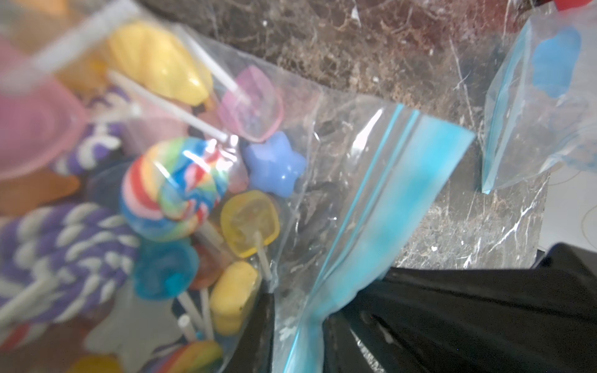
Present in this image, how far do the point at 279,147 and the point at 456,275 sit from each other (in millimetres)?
79

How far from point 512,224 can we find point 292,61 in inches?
15.16

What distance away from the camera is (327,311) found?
0.269 ft

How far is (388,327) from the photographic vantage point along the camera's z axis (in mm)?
87

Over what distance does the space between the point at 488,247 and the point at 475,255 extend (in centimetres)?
3.7

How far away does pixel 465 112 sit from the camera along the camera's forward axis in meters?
0.18

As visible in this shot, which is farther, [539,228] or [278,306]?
[539,228]

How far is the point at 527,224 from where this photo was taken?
0.34m

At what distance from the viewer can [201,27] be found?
71 mm

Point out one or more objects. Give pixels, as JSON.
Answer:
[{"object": "candies", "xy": [174, 187]}]

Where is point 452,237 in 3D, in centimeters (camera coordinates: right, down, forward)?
(14.7, 4.5, 19.5)

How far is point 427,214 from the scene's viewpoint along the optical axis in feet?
0.55

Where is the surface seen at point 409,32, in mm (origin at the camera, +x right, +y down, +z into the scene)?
(70, -88, 128)

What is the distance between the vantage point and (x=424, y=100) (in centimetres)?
14.4

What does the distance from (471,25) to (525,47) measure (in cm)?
7.6

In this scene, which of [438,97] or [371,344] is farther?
[438,97]

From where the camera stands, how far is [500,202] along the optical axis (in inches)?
10.09
